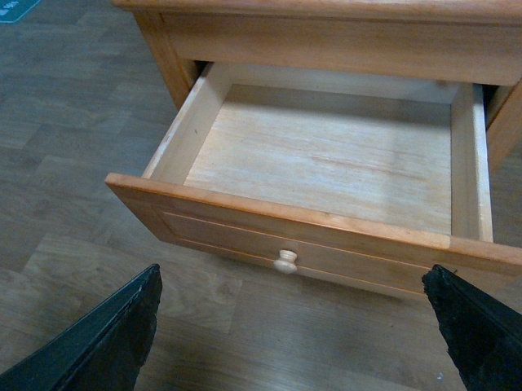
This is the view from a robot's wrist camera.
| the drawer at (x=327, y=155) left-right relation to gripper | right |
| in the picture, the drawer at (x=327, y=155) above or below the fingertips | above |
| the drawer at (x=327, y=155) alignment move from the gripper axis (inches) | right: 3 / down: 4 |
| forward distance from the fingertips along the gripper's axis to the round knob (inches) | 7 |
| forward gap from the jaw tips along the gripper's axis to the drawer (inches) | 13 |
